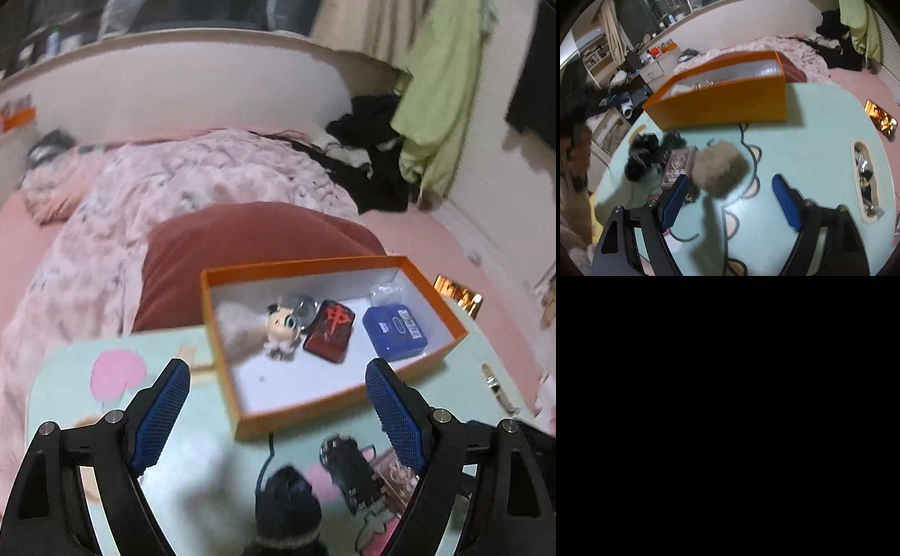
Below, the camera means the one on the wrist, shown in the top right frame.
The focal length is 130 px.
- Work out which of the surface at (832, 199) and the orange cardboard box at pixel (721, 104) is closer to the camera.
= surface at (832, 199)
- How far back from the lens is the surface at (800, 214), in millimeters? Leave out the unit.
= 61
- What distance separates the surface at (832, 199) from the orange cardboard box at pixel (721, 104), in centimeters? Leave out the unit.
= 16.4
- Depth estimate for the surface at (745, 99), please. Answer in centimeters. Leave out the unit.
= 14.8
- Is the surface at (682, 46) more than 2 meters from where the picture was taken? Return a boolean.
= false
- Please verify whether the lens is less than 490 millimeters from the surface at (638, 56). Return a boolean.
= false
